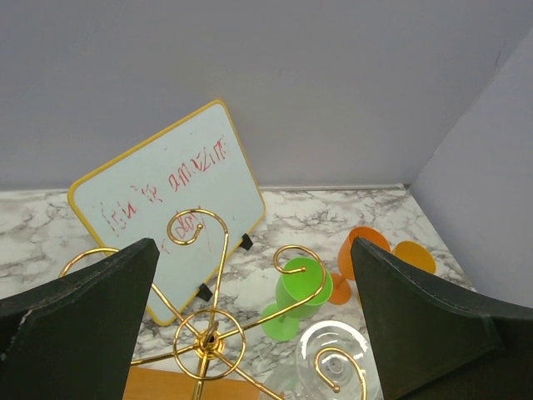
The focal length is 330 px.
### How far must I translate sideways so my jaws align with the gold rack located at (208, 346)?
4.1 centimetres to the left

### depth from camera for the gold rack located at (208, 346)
25.8 centimetres

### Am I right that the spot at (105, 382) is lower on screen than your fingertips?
yes

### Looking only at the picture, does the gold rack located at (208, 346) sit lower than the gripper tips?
yes

